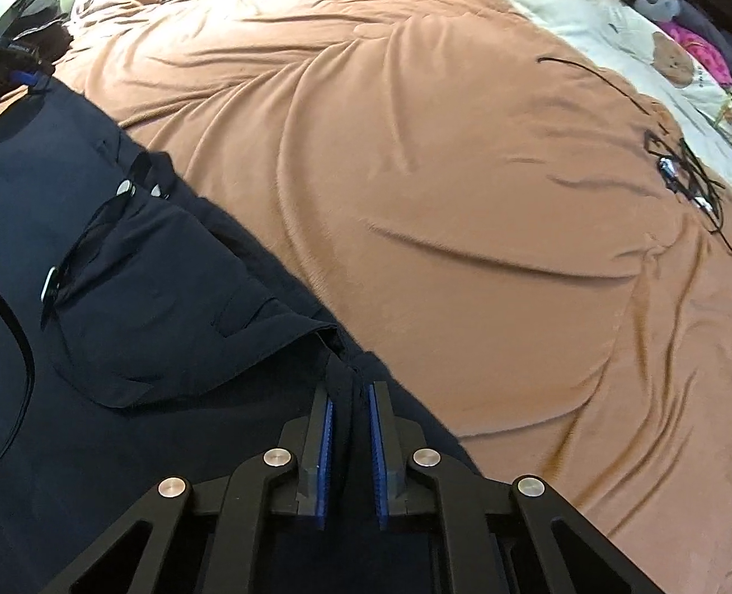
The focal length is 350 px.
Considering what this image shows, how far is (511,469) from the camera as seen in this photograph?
0.14 meters

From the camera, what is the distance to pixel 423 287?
17.5cm

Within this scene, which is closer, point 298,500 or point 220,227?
point 298,500

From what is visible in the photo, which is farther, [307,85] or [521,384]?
[307,85]

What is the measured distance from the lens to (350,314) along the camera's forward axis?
16.5 centimetres

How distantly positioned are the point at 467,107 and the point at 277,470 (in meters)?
0.27

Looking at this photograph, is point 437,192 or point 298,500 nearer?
point 298,500

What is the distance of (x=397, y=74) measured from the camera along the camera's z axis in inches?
9.85

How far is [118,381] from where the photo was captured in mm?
127

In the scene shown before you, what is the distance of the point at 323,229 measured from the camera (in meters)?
0.18

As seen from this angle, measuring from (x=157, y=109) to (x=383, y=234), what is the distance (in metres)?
0.21

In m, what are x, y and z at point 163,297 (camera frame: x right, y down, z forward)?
(-0.091, 0.000, 0.143)

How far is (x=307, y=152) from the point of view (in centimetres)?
20.6

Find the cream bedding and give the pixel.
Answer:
(671,61)

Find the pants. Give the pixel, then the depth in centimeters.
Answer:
(75, 374), 12.6 centimeters

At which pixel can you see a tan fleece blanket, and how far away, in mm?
(439, 178), 206 mm

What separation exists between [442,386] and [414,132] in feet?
0.54

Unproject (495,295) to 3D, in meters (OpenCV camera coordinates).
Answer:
(0.067, -0.001, 0.177)

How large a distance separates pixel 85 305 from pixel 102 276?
0.058 ft

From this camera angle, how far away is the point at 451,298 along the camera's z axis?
6.84 inches
